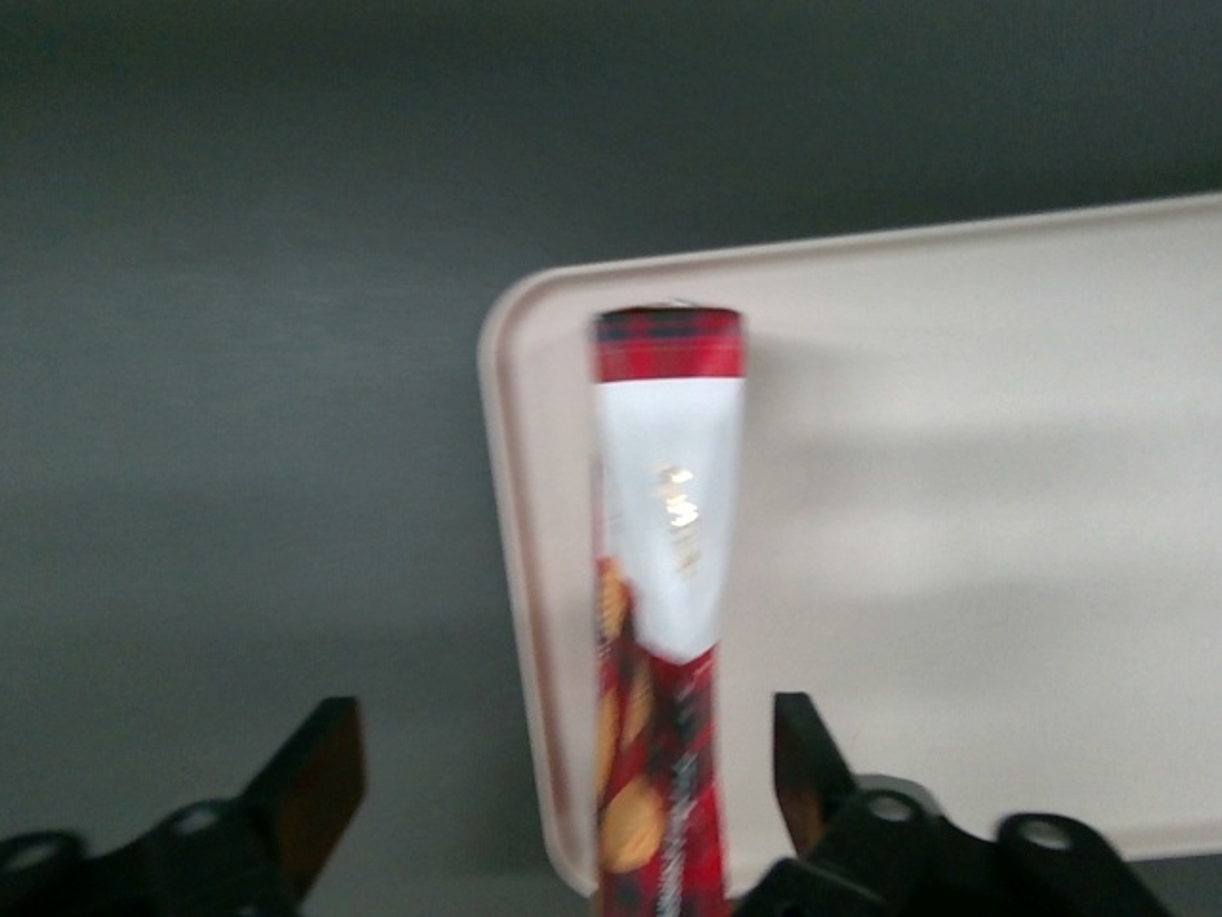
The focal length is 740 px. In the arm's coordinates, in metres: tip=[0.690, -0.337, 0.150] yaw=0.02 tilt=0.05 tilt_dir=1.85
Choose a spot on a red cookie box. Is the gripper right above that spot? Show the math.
Red cookie box: pixel (659, 631)
Where the gripper would land: (590, 554)
Gap right in the picture ~ 0.023 m
Gap up in the picture ~ 0.006 m, ignoring height (the point only appears below the landing spot because of the viewpoint)
Picture right, in the arm's axes = (cos(yaw), sin(yaw)) = (cos(0.02), sin(0.02)) = (1.000, 0.020)
Picture up, in the arm's axes = (-sin(yaw), cos(yaw)) = (-0.020, 1.000)
Move = gap right * picture right + gap up * picture up = 0.023 * (1.000, 0.020) + 0.006 * (-0.020, 1.000) = (0.023, 0.006) m
Target = tip + move = (0.690, -0.337) + (0.023, 0.006) = (0.713, -0.331) m
Distance to move = sqrt(0.023**2 + 0.006**2) = 0.024 m
Lined up (within 0.02 m)? 0.024 >= 0.02, so no
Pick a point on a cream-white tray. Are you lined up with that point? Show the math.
Cream-white tray: pixel (955, 535)
Where the gripper would land: (590, 554)
Gap right in the picture ~ 0.152 m
Gap up in the picture ~ 0.005 m
Picture right, in the arm's axes = (cos(yaw), sin(yaw)) = (cos(0.02), sin(0.02)) = (1.000, 0.020)
Picture up, in the arm's axes = (-sin(yaw), cos(yaw)) = (-0.020, 1.000)
Move = gap right * picture right + gap up * picture up = 0.152 * (1.000, 0.020) + 0.005 * (-0.020, 1.000) = (0.152, 0.008) m
Target = tip + move = (0.690, -0.337) + (0.152, 0.008) = (0.842, -0.329) m
Distance to move = sqrt(0.152**2 + 0.008**2) = 0.152 m
Lined up (within 0.02 m)? 0.152 >= 0.02, so no
